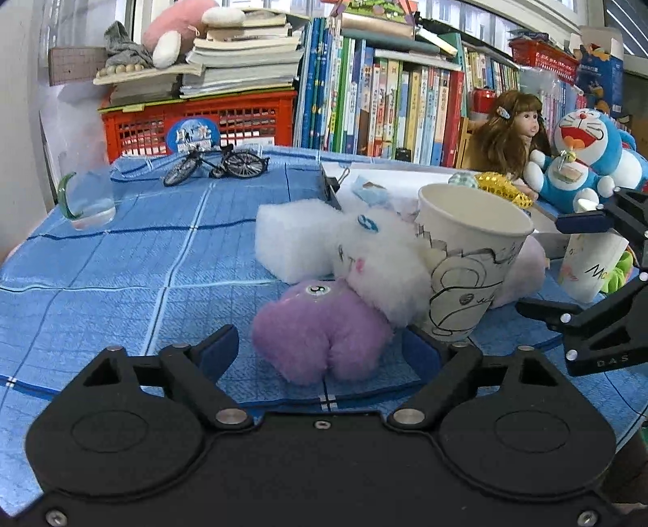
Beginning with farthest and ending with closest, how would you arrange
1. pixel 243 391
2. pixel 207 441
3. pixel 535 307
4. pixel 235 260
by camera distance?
1. pixel 235 260
2. pixel 535 307
3. pixel 243 391
4. pixel 207 441

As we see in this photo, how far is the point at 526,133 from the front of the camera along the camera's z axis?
0.499 metres

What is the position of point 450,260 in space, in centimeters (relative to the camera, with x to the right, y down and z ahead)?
(7.2, 0.3, 15.9)

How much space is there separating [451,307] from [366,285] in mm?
60

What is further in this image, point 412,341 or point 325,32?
point 325,32

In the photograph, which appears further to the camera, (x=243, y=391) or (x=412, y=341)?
(x=243, y=391)

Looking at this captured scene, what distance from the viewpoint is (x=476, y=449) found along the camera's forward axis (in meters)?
0.044

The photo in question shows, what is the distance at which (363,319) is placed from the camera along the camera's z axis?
6.39 inches

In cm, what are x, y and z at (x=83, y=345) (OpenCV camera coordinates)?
(-16.4, 6.2, 15.3)

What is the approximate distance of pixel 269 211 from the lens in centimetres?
22.7

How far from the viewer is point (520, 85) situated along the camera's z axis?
58.1 cm

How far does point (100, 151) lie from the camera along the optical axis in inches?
11.90

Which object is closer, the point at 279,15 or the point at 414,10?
the point at 279,15

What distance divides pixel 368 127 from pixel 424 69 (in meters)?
0.188

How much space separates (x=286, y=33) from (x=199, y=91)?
0.197m

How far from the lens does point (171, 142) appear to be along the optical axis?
19.44 inches

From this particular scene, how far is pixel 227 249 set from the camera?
0.882 feet

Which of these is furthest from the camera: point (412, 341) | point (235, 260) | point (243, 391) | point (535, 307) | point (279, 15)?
point (279, 15)

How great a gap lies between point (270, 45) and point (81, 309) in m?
0.484

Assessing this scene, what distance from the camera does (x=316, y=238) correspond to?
0.213m

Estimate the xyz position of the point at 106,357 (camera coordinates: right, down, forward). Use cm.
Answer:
(-6.9, 3.3, 7.4)

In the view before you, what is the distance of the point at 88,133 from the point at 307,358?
1.848 ft

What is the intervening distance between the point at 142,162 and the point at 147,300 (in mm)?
403
